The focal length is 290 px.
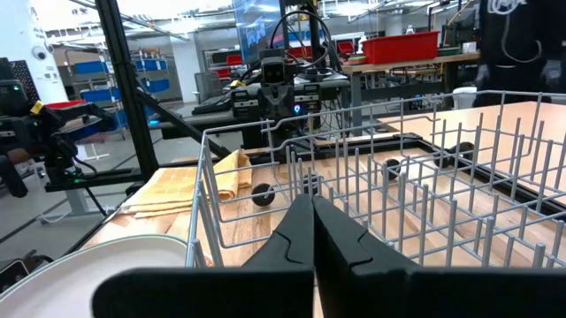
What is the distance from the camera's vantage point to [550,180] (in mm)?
470

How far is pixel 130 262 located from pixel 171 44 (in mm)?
4649

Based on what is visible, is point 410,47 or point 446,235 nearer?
point 446,235

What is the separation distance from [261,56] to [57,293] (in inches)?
20.75

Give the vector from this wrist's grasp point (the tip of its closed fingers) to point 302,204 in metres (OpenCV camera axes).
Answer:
(-0.006, -0.004, -0.015)

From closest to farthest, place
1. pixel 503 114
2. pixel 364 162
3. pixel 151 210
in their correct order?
pixel 151 210, pixel 364 162, pixel 503 114

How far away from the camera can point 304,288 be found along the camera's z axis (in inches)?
1.38

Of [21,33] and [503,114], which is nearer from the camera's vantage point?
[503,114]

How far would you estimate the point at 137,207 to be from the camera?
0.54 meters

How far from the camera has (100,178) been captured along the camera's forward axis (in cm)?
84.7

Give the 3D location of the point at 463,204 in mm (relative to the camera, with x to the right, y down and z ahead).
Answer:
(271, 69, 436)

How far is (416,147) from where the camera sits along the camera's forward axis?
2.325 ft

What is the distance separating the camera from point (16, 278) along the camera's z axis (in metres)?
0.36

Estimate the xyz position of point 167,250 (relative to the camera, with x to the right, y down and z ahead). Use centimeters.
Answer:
(-14.9, 11.3, 35.4)

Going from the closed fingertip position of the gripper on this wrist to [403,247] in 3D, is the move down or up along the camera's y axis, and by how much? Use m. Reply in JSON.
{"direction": "down", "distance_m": 0.092}

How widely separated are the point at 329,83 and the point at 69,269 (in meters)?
1.12

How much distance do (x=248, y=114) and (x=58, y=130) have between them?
0.54 meters

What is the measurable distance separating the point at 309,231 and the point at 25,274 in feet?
1.55

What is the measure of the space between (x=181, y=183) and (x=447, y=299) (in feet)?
2.04

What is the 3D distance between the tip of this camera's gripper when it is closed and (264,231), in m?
0.33

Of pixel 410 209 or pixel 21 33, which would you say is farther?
pixel 21 33

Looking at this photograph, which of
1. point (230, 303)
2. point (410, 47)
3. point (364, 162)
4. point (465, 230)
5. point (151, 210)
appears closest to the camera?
point (230, 303)

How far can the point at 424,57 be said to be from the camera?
2642 millimetres

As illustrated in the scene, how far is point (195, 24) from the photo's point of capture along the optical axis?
4.23 meters

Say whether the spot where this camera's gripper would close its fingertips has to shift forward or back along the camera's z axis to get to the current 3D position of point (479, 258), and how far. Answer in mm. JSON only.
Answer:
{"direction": "forward", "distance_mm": 202}

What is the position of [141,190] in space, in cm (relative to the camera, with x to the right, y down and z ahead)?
(-30.9, 6.5, 59.9)

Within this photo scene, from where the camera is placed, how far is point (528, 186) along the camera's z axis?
45.7cm
